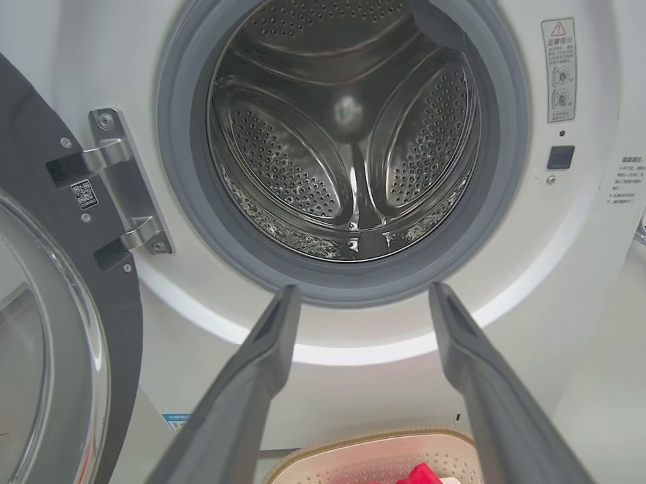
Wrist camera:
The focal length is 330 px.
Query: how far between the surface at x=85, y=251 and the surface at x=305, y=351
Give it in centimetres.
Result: 24.1 cm
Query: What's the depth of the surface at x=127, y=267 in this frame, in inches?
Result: 12.0 in
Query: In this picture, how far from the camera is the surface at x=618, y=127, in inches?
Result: 9.2 in
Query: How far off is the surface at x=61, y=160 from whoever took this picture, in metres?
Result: 0.254 m
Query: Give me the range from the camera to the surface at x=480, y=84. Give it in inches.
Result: 10.2 in
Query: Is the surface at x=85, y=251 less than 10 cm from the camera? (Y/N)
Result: N
